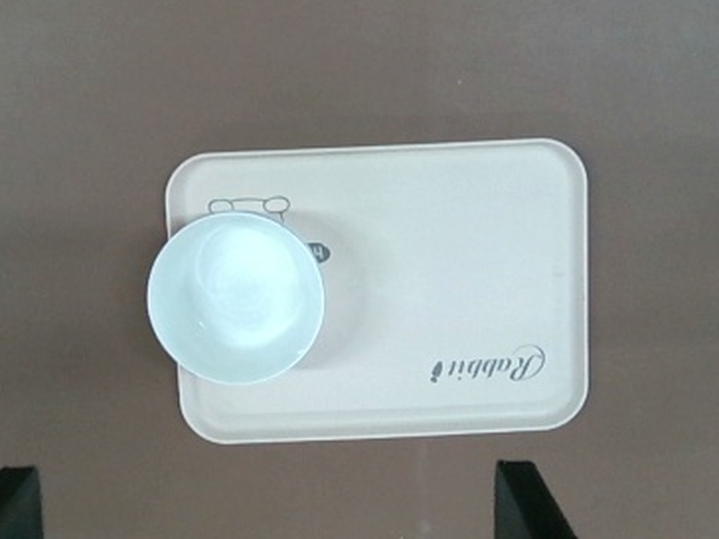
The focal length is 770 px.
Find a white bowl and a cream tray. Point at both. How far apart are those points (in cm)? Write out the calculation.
White bowl: at (238, 295), depth ≈ 55.5 cm
Cream tray: at (473, 279), depth ≈ 56.8 cm
Gap in the image plane ≈ 17.3 cm
Depth gap = 56.8 − 55.5 = 1.3 cm
Total distance = √(gap in the image plane² + depth gap²) = √(17.3² + 1.3²) = 17.3 cm
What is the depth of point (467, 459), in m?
0.585
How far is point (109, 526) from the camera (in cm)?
59.4
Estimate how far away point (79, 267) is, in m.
0.571
